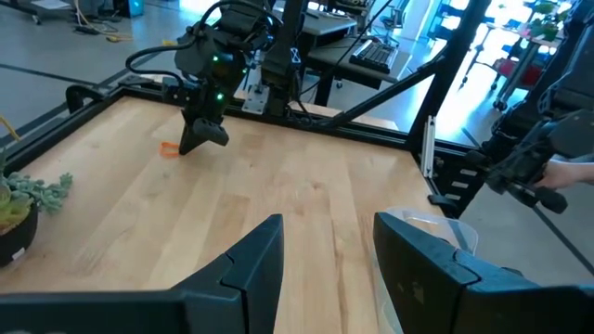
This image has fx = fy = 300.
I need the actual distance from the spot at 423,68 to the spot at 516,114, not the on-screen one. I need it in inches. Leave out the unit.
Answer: 11.0
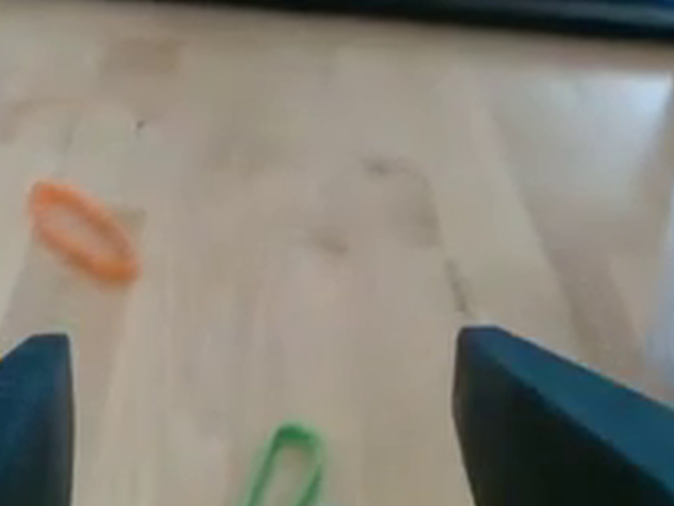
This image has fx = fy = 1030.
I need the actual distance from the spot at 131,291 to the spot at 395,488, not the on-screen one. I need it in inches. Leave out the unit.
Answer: 5.4
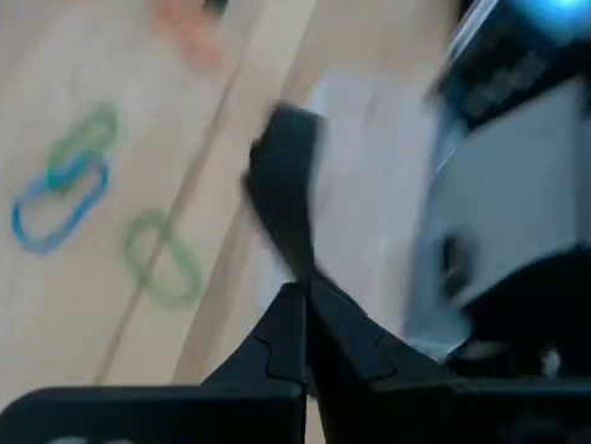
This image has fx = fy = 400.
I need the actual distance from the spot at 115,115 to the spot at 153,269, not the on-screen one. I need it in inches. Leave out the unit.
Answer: 4.8
